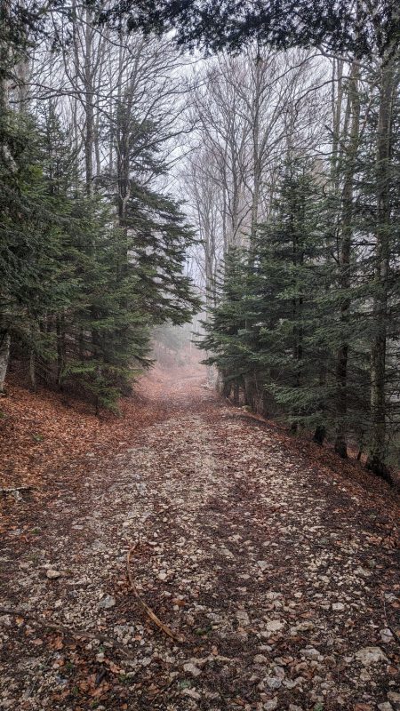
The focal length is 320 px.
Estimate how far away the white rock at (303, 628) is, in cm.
311.9
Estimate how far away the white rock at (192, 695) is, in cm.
250.2
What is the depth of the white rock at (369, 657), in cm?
280.3
